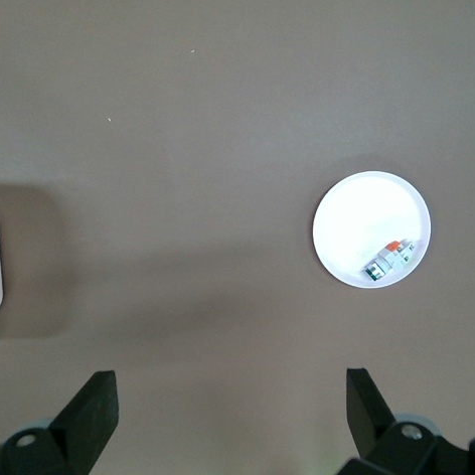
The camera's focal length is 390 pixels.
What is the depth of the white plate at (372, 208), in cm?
61.7
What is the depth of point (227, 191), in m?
0.622
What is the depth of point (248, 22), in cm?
59.0
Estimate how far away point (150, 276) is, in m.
0.640
